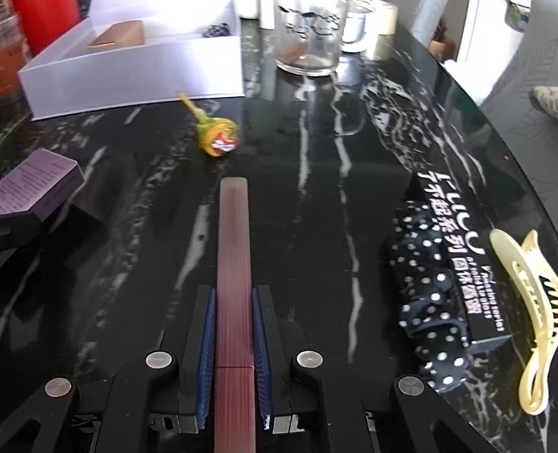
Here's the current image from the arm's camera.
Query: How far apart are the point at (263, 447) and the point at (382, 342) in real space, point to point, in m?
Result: Estimated: 0.070 m.
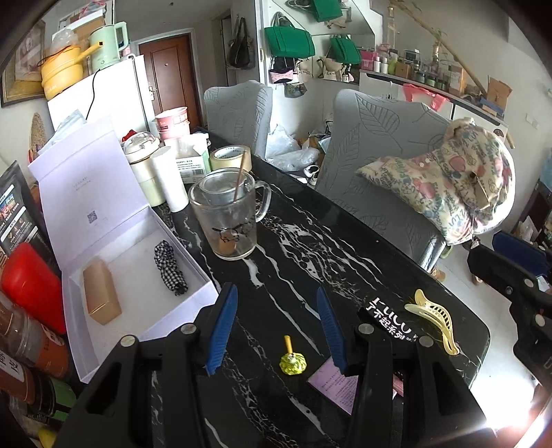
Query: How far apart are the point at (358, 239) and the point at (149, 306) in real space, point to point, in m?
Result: Estimated: 0.340 m.
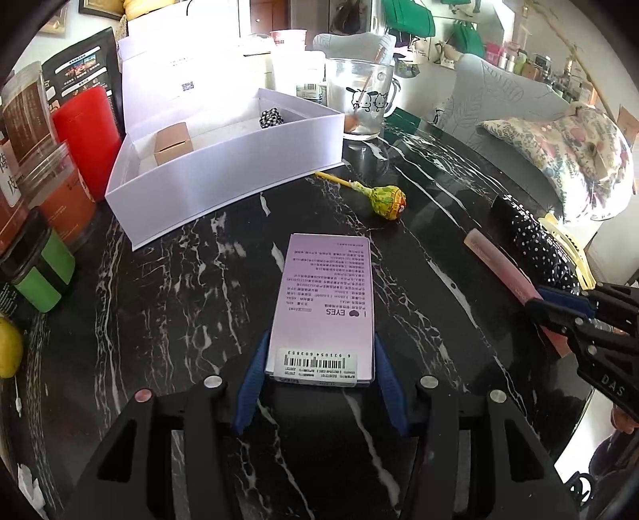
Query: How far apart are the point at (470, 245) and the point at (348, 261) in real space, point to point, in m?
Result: Estimated: 0.114 m.
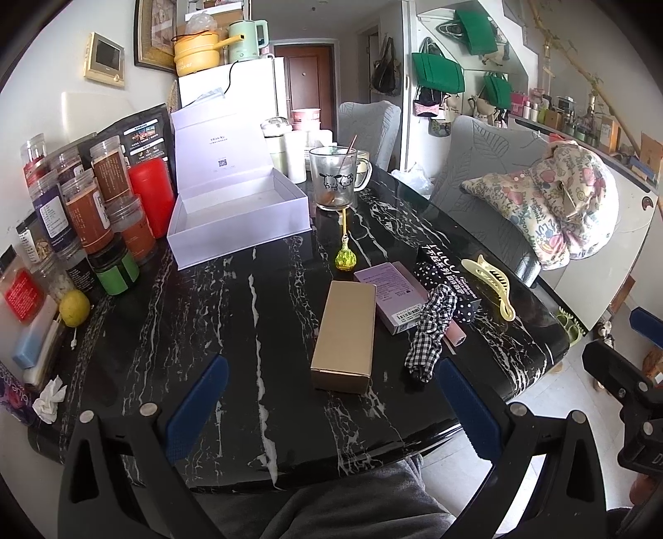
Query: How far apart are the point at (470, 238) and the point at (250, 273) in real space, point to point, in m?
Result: Estimated: 0.356 m.
